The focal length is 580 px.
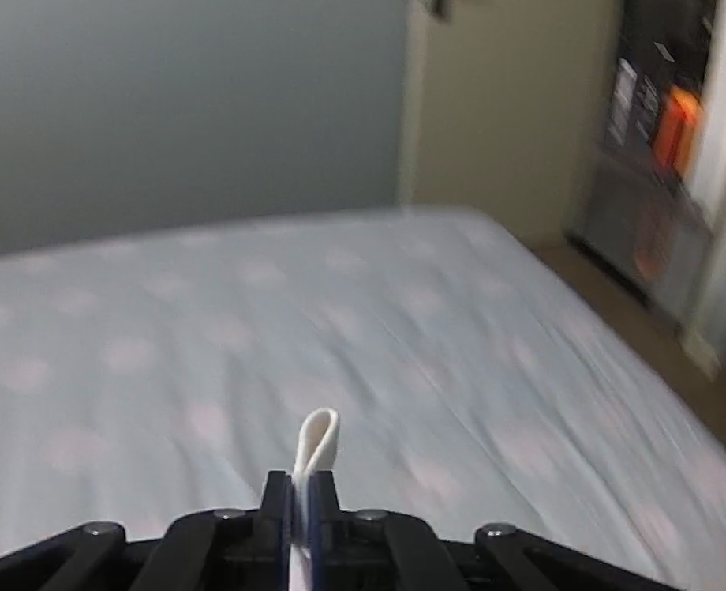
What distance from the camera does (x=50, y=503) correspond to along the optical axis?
503 millimetres

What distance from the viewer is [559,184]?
6.609 feet

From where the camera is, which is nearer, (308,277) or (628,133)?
(308,277)

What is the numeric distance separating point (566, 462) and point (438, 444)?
14.2 cm

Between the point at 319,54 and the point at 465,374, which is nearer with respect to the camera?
the point at 465,374

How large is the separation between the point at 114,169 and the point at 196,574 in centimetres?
177.9

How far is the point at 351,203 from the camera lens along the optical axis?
1926 millimetres

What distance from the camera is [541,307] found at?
0.83 metres

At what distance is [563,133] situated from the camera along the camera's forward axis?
1.91m

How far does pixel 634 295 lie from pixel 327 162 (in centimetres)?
109.6

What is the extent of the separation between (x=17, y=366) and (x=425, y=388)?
1.712ft

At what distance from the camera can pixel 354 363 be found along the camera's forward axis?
710 mm

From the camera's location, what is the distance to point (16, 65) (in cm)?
140.5

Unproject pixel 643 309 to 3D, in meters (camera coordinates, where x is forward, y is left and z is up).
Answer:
(1.773, -0.917, -0.029)

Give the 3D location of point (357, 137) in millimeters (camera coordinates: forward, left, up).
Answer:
(1814, 10, 498)

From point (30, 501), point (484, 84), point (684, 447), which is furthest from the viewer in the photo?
point (484, 84)

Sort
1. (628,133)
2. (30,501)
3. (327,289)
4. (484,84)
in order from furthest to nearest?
1. (628,133)
2. (484,84)
3. (327,289)
4. (30,501)

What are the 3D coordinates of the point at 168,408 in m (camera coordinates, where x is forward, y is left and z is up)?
(0.628, 0.218, -0.125)

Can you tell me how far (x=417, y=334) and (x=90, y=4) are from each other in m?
1.36

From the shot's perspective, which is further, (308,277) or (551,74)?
(551,74)

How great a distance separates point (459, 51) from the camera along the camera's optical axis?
5.441ft

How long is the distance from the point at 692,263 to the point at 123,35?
199.3cm

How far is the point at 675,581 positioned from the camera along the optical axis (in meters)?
0.46
